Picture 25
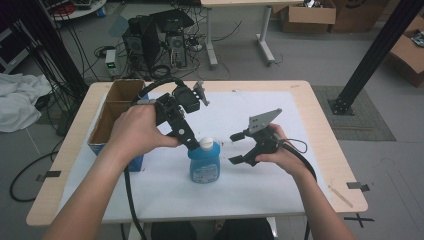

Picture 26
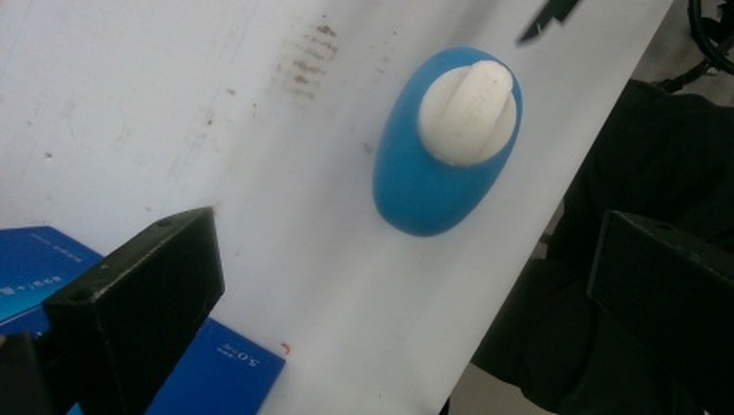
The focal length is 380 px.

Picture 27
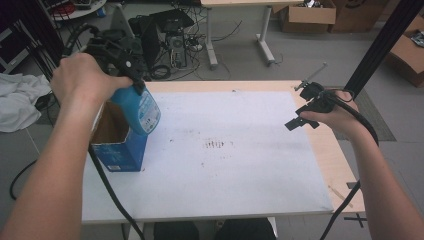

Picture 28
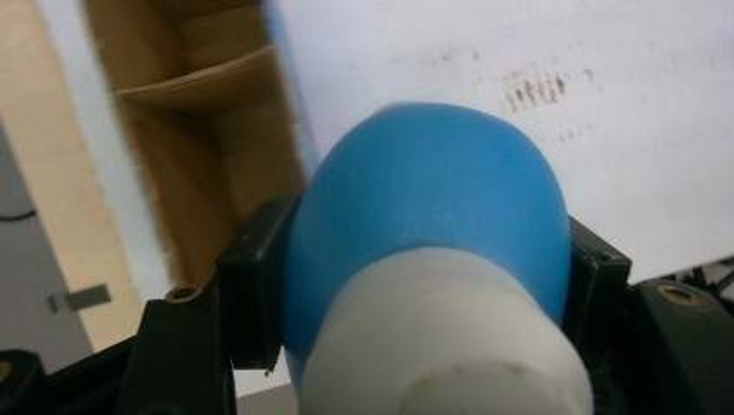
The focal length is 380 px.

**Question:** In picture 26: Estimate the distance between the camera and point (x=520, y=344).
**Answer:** 44.1 centimetres.

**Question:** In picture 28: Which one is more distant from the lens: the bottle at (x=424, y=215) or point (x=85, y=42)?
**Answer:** Point (x=85, y=42).

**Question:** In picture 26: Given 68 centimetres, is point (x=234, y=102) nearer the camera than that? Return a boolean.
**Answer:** True

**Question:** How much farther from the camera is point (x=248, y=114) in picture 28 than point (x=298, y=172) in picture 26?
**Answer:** 5.6 centimetres.

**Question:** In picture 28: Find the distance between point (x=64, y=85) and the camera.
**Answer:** 37.2 centimetres.

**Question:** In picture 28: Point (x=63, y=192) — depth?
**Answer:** 39.0 centimetres.

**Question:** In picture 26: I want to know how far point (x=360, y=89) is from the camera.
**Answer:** 31.4 centimetres.

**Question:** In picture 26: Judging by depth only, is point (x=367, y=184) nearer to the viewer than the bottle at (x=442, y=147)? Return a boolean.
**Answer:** False

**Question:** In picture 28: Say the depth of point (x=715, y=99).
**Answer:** 40.5 centimetres.

